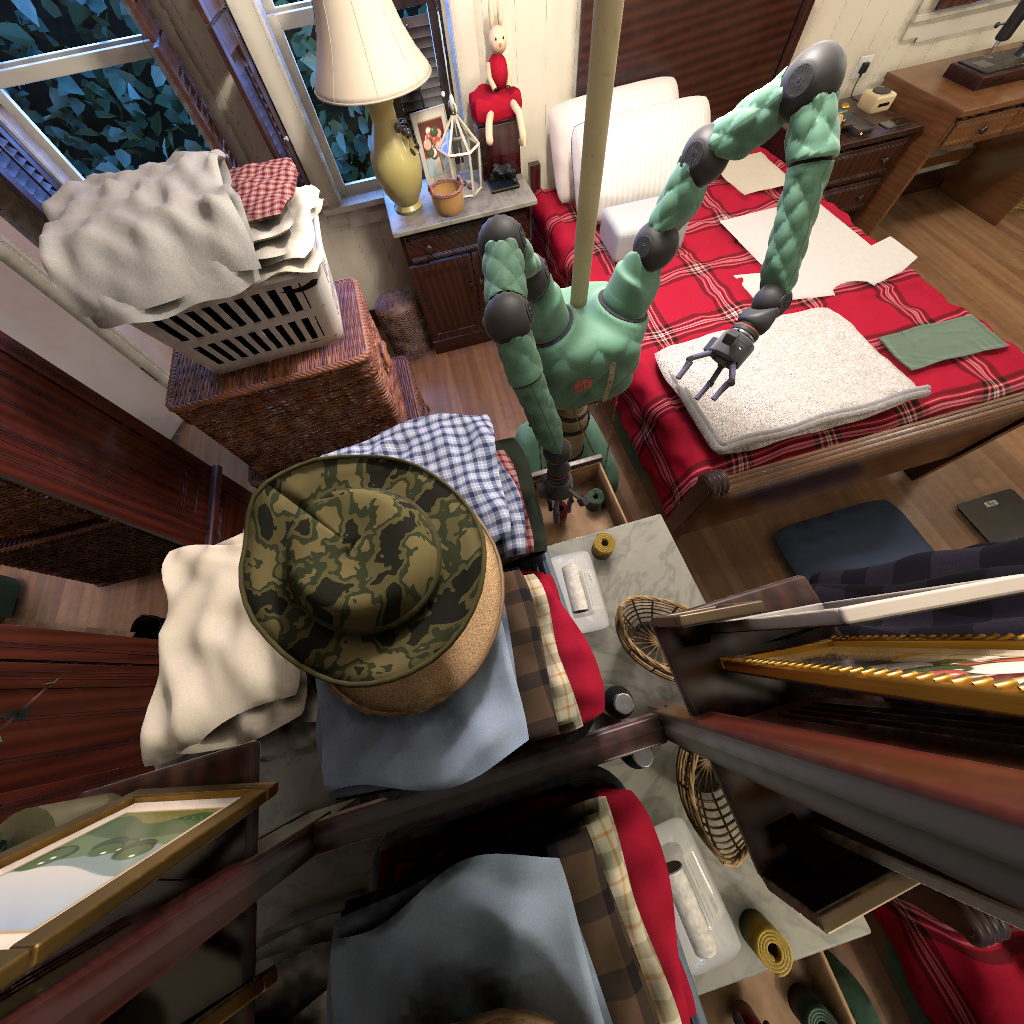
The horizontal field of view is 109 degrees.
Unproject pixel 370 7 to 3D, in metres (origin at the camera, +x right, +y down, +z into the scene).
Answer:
(-0.477, -1.701, 1.220)

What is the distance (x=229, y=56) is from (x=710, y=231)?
2109mm

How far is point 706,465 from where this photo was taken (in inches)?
49.67

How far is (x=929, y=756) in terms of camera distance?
0.688 feet

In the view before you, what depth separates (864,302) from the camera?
59.95 inches

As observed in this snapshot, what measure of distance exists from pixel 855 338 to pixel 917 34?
2.21m

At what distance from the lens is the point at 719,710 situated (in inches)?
19.23

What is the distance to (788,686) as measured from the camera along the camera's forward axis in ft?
1.62

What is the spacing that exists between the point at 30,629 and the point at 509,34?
2.75 meters

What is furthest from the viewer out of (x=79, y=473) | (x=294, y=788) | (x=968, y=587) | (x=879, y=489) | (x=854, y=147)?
(x=854, y=147)

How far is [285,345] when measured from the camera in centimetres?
117.4

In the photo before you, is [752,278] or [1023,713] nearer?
[1023,713]

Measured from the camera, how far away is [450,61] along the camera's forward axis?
5.405 feet

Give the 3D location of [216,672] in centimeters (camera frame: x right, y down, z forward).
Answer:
(-48.4, 26.3, 59.2)

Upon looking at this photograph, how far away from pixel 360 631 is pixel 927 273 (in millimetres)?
3975

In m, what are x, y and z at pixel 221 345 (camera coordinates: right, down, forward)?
(-0.886, -0.508, 1.103)

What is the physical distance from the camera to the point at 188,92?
4.525 feet

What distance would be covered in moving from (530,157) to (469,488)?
2.37 meters

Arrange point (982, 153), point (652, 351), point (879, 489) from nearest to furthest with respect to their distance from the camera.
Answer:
point (652, 351), point (879, 489), point (982, 153)

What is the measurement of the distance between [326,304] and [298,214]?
8.60 inches

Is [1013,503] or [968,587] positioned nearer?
[968,587]

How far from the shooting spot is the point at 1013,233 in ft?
8.29

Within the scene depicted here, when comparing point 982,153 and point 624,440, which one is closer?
point 624,440
